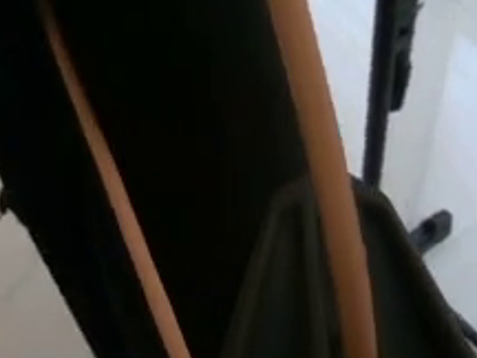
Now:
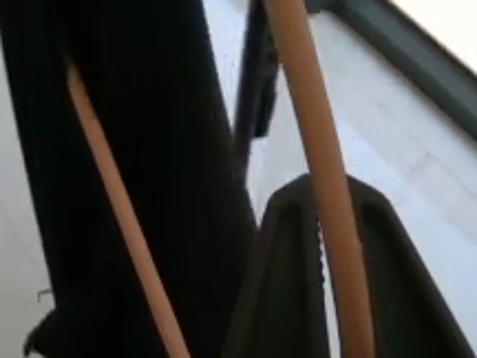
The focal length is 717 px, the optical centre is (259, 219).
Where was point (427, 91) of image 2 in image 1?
out of view
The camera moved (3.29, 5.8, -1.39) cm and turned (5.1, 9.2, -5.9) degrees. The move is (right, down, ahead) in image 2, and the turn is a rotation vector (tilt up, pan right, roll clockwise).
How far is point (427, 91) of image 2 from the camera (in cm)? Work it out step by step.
In image 1: out of view, so can't triangulate
Depth by eye ≈ 164.9 cm
